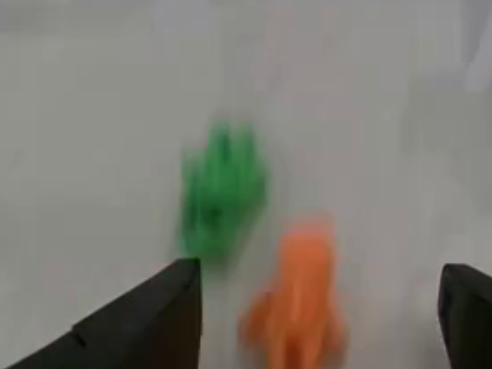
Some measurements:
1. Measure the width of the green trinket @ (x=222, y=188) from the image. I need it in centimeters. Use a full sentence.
The width of the green trinket @ (x=222, y=188) is 2cm.
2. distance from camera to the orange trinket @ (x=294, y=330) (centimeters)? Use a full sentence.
The camera sees the orange trinket @ (x=294, y=330) at a depth of 12cm.
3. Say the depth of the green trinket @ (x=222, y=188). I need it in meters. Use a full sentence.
The distance between the lens and the green trinket @ (x=222, y=188) is 0.14m.
